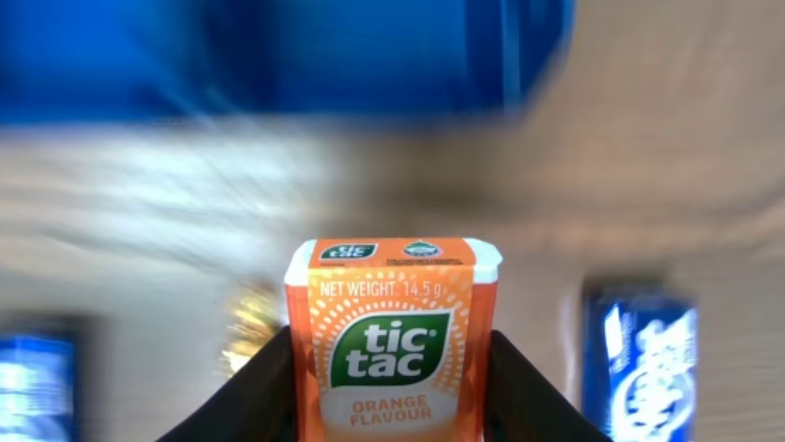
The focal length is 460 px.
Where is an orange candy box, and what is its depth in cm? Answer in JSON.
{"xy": [393, 307], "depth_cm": 7.6}
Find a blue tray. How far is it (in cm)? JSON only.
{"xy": [225, 20], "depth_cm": 18.8}
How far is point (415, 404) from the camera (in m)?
0.080
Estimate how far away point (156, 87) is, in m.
0.186
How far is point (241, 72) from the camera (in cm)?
19.0
